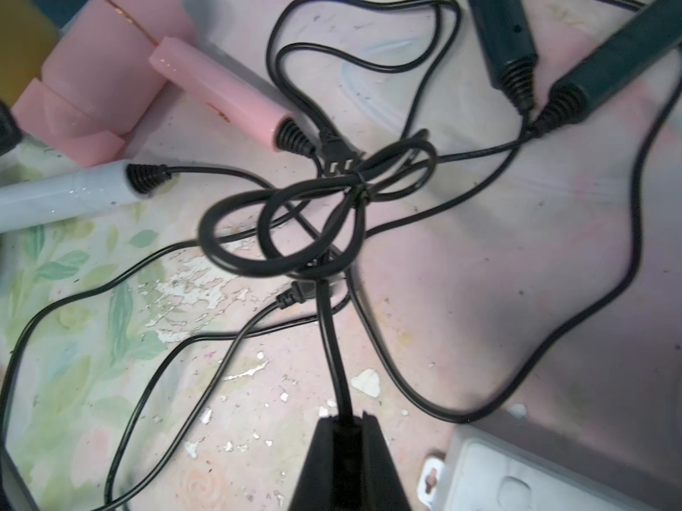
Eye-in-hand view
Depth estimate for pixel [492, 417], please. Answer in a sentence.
Pixel [492, 417] has a depth from the camera of 18.9 centimeters.
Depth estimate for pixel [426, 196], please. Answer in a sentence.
Pixel [426, 196] has a depth from the camera of 22.7 centimeters.
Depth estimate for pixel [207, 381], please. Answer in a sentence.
Pixel [207, 381] has a depth from the camera of 22.1 centimeters.
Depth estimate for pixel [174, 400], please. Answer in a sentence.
Pixel [174, 400] has a depth from the camera of 22.2 centimeters.
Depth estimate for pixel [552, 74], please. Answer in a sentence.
Pixel [552, 74] has a depth from the camera of 23.3 centimeters.
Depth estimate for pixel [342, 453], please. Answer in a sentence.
Pixel [342, 453] has a depth from the camera of 7.3 centimeters.
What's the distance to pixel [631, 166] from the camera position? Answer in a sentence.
The camera sees pixel [631, 166] at a depth of 21.0 centimeters.
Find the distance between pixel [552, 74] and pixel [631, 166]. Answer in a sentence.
The vector from pixel [552, 74] to pixel [631, 166] has a length of 8.8 centimeters.
